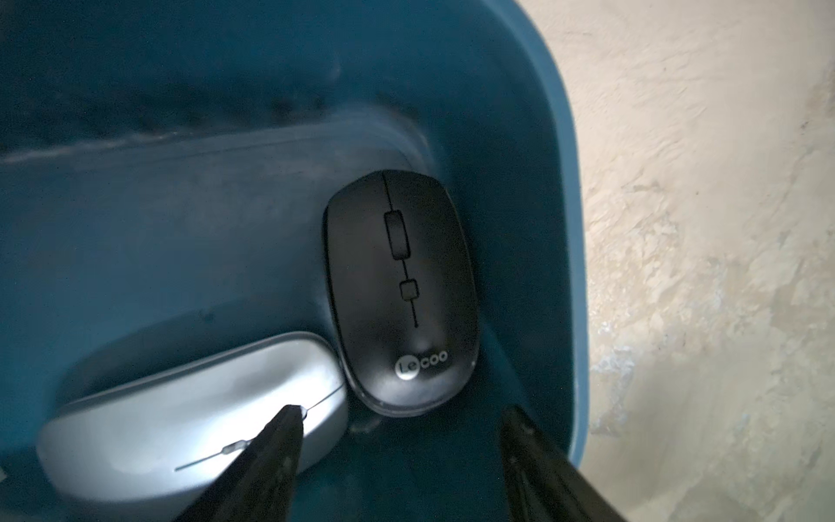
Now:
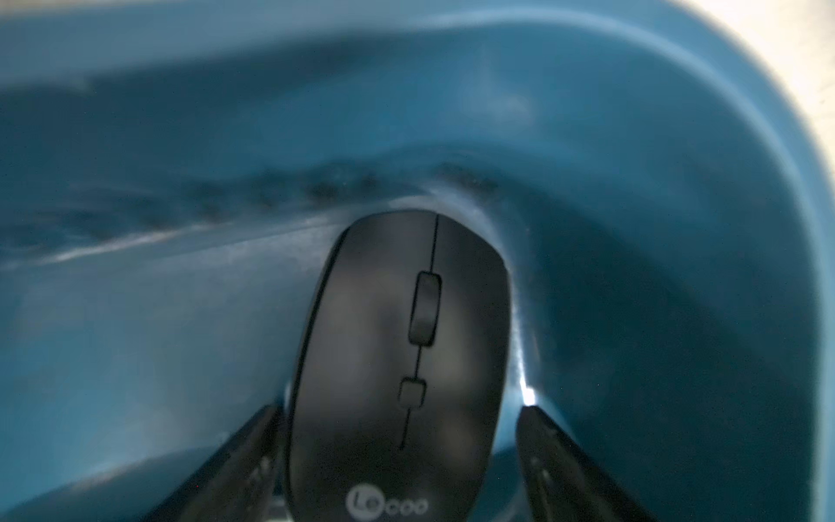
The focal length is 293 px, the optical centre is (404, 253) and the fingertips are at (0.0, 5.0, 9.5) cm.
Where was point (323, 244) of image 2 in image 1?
[283, 154]
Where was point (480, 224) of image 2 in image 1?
[404, 144]
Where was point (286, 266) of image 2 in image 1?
[260, 174]
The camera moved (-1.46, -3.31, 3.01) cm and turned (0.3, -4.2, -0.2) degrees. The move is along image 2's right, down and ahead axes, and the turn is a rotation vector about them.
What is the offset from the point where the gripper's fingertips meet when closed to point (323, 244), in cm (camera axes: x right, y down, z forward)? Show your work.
Same point in image 1: (283, 154)
Lens distortion: small, but non-square pixels can throw off triangulation
Depth ≈ 8.7 cm
Right of the camera = (x − centre x) × depth ÷ focal length = (323 − 404) × 8.7 ÷ 293 = -2.4 cm
Down from the camera = (y − centre y) × depth ÷ focal length = (244 − 253) × 8.7 ÷ 293 = -0.3 cm
From the fingertips = (right, down, depth) − fingertips = (-2.4, -0.3, 8.7) − (0.0, 5.0, 9.5) = (-2.4, -5.3, -0.8) cm
Would closing now pinch that exact spot? no
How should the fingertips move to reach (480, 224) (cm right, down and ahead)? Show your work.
Same point in image 1: (404, 144)
Lens distortion: small, but non-square pixels can throw off triangulation
Depth ≈ 9.1 cm
Right of the camera = (x − centre x) × depth ÷ focal length = (480 − 404) × 9.1 ÷ 293 = 2.4 cm
Down from the camera = (y − centre y) × depth ÷ focal length = (224 − 253) × 9.1 ÷ 293 = -0.9 cm
From the fingertips = (right, down, depth) − fingertips = (2.4, -0.9, 9.1) − (0.0, 5.0, 9.5) = (2.4, -5.9, -0.4) cm
Would closing now pinch that exact spot? no
